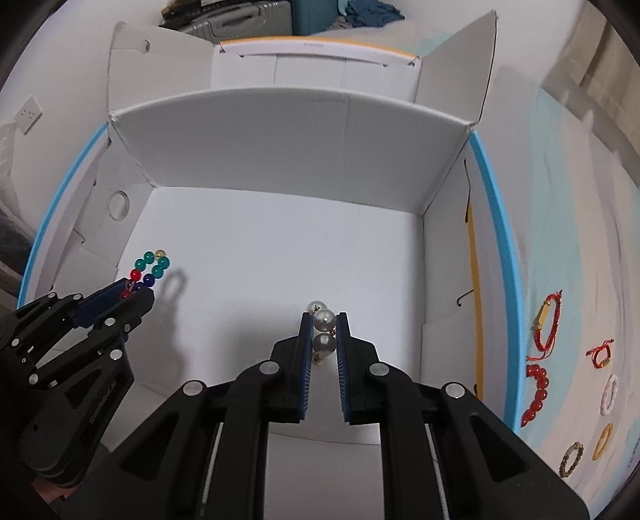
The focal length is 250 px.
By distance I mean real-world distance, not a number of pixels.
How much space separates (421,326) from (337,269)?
0.090 metres

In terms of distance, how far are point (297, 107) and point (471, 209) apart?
0.141m

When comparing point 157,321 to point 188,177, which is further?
point 188,177

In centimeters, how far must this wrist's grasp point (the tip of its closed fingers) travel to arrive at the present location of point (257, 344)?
8.9

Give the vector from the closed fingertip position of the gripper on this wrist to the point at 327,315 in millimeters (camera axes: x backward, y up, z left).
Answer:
(12, 10, 1)

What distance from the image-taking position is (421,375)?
180 millimetres

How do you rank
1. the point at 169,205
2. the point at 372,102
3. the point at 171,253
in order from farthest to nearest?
the point at 169,205 → the point at 171,253 → the point at 372,102

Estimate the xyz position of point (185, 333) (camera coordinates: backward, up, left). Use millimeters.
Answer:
(-187, -65, 127)

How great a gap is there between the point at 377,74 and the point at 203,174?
29.4 centimetres

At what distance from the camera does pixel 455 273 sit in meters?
0.156

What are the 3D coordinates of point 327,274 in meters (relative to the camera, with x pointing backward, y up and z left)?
(-0.215, -0.012, 0.000)

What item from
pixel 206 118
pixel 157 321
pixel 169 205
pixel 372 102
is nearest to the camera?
pixel 372 102

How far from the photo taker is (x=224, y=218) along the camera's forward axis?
0.766 feet

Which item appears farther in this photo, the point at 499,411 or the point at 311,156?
the point at 311,156

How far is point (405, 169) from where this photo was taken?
0.633 ft

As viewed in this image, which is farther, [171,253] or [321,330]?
[171,253]

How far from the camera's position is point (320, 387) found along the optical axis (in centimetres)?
17.6

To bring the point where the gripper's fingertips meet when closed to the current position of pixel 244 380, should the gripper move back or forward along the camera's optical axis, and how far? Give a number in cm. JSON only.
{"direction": "back", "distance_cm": 6.2}

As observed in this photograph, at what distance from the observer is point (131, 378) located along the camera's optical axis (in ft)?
0.258

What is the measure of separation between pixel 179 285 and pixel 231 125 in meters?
0.153

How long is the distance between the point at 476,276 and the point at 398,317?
8.9 centimetres

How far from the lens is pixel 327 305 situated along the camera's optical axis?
0.204 metres

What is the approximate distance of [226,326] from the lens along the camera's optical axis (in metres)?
0.193

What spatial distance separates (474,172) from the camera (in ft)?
0.445

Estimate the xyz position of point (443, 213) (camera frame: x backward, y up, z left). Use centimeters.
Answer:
(-18.9, 4.0, -9.8)

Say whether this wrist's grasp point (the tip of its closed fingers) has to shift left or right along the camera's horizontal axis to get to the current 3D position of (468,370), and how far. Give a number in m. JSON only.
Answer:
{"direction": "right", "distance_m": 0.080}

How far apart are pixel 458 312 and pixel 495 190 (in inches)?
3.17
